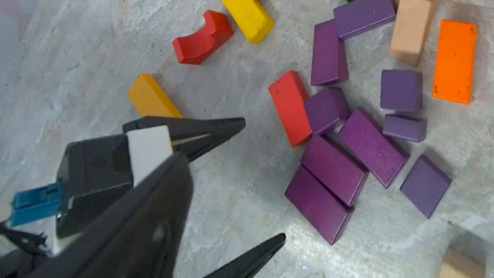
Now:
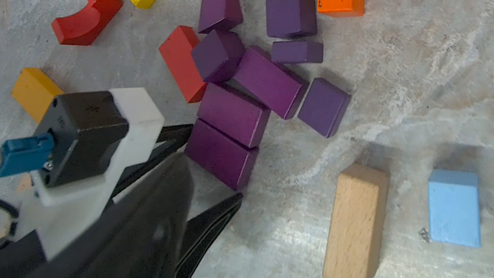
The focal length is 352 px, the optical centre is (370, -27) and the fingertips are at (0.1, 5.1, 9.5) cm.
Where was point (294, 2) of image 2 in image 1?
[411, 82]
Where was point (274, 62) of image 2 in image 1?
[383, 133]
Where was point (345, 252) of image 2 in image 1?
out of view
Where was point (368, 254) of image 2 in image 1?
out of view
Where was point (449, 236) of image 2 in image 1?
out of view
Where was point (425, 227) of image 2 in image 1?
out of view
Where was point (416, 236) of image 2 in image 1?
out of view
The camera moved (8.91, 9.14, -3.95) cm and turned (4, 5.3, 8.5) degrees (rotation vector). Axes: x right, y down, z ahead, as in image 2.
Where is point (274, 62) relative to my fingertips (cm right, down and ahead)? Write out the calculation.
Match in image 1: (383, 133)
Lens distortion: small
Without the rotation = (383, 133) rotated by (-4, -5.3, -8.5) degrees = (377, 162)
Disparity in x = 377 - 274 = 103 px
Pixels from centre = 377 - 370 = 7 px
Depth = (focal length · move right - pixels from centre · move ahead) / disparity = (352 · 8.91 - 7 · (-3.95)) / 103 = (3136.32 - (-27.65)) / 103 = 3163.97 / 103 = 30.7 cm
Right of the camera ≈ -8.4 cm
Down from the camera ≈ 7.3 cm
Offset = (right, down, depth) - fingertips = (-8.4, 7.3, 30.7) - (0.1, 5.1, 9.5) = (-8.5, 2.2, 21.2) cm
Would the fingertips close on that exact spot? no
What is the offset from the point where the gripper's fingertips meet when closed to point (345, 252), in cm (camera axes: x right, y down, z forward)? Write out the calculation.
Match in image 1: out of view, so can't triangulate
Depth ≈ 23.6 cm
Right of the camera ≈ -1.6 cm
Down from the camera ≈ 17.5 cm
Offset = (right, down, depth) - fingertips = (-1.6, 17.5, 23.6) - (0.1, 5.1, 9.5) = (-1.7, 12.4, 14.1) cm
Would the fingertips close on that exact spot? no
